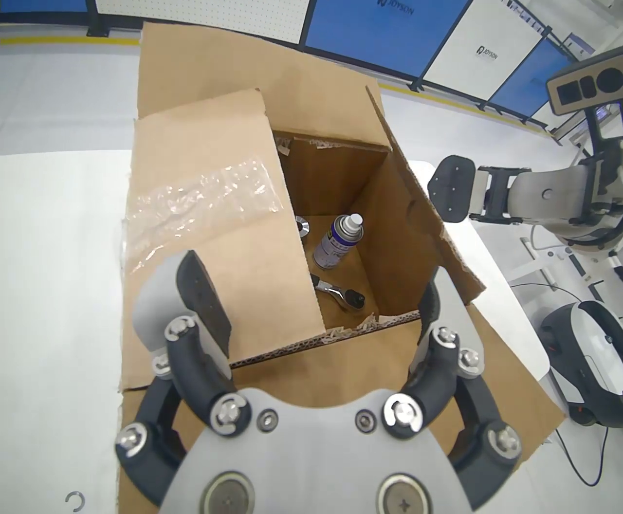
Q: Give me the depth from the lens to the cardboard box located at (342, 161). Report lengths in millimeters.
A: ~317 millimeters
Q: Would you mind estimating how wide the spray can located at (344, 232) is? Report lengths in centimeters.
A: ~3.9 centimeters
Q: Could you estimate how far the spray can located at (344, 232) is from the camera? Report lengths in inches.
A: ~11.9 inches
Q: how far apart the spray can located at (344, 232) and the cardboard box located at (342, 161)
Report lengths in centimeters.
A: ~10.1 centimeters
